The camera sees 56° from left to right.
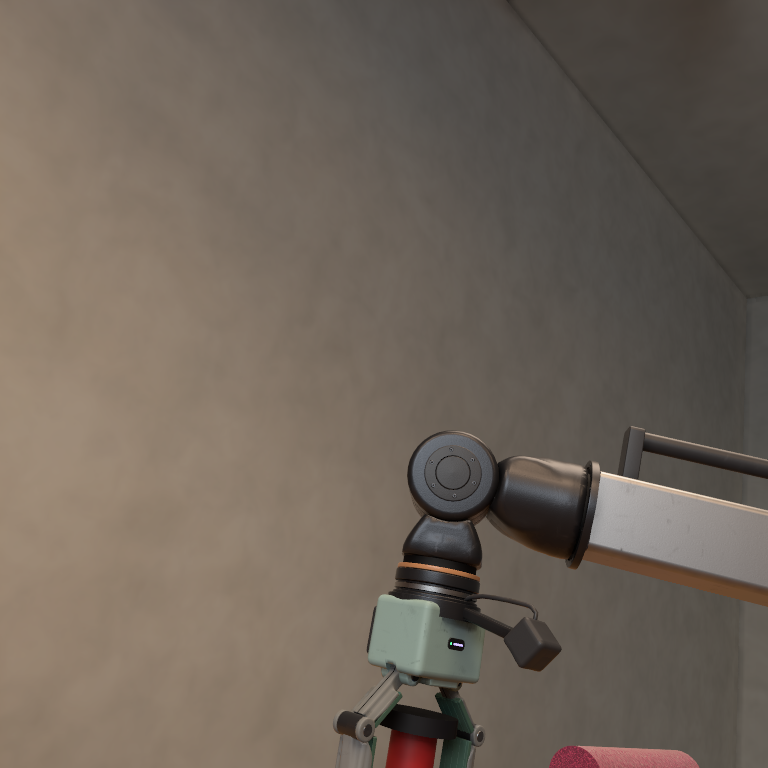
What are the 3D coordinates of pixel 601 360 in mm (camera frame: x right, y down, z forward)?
(1641, -177, 5425)

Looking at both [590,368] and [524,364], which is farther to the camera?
[590,368]

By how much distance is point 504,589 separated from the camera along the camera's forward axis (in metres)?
4.272

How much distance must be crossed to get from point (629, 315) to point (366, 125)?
9.983 ft

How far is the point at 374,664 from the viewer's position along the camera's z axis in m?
0.511

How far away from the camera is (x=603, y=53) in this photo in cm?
519.9

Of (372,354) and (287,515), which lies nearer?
(287,515)

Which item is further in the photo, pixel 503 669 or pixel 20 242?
pixel 503 669

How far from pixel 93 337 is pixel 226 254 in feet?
2.321

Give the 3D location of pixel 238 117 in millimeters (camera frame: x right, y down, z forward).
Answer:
(-645, -1180, 3185)

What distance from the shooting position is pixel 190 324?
2.912 m

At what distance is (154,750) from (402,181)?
2.942 metres

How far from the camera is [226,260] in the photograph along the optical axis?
3.067m

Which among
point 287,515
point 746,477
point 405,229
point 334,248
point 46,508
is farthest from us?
point 746,477

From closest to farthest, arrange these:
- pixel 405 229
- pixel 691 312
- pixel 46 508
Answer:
pixel 46 508 < pixel 405 229 < pixel 691 312

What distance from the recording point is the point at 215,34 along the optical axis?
3138 mm

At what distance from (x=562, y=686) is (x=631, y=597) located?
1118 mm

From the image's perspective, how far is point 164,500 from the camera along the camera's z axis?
2758 mm

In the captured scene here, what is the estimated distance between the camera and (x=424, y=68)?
4.191m

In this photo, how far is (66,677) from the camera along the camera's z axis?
96.00 inches

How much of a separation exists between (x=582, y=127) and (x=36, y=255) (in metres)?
4.390

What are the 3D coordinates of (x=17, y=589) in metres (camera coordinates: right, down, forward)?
(-1.200, 0.673, 2.354)

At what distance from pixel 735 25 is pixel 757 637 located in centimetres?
532.3
